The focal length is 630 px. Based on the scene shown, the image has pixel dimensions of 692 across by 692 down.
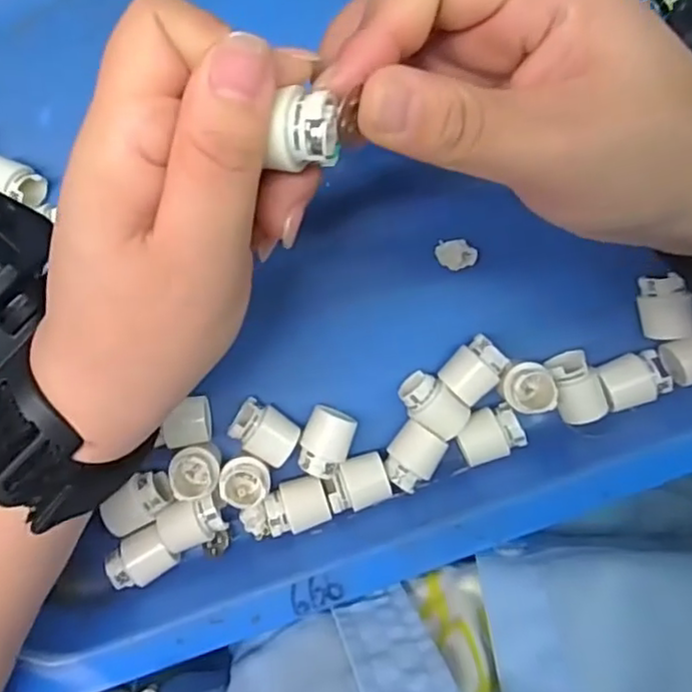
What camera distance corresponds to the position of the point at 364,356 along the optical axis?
0.956 ft

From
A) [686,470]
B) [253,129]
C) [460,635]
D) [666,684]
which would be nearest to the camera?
[253,129]

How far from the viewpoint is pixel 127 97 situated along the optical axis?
0.446ft

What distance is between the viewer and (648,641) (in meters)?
0.23

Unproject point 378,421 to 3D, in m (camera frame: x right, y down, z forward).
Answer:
(0.012, 0.029, 0.291)

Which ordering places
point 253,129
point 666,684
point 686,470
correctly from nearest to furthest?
point 253,129
point 666,684
point 686,470

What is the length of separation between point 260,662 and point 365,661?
47mm

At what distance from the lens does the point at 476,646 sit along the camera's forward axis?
0.787ft

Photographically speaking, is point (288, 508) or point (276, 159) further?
point (288, 508)

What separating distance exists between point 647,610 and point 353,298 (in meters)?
0.15

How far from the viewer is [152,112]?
0.450ft

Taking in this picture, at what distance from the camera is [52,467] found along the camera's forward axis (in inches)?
6.85

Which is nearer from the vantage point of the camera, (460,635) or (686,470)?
(460,635)

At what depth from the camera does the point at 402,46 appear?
5.85 inches

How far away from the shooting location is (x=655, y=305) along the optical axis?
287 millimetres

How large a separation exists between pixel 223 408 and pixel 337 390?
0.05 meters

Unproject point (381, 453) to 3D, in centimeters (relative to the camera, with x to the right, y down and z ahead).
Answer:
(1.3, 4.3, 29.0)

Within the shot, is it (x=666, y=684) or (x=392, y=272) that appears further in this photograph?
(x=392, y=272)

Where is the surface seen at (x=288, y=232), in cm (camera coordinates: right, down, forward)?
(-1.7, -3.2, 16.8)

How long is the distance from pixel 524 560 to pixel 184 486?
14.1 cm

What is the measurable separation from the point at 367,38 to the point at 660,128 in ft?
0.25

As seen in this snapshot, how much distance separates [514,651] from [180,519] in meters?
0.14

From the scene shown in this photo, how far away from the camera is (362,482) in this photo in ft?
0.92
